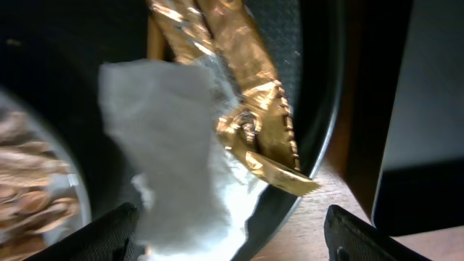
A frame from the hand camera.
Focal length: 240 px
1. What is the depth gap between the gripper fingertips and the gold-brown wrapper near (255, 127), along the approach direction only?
Something like 36 millimeters.
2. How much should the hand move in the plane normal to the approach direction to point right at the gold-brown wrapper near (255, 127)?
The gripper should go 13 millimeters to the right and 23 millimeters up.
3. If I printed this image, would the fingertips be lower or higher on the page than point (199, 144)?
The fingertips are lower in the image.
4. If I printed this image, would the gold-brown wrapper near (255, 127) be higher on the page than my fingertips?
Yes.
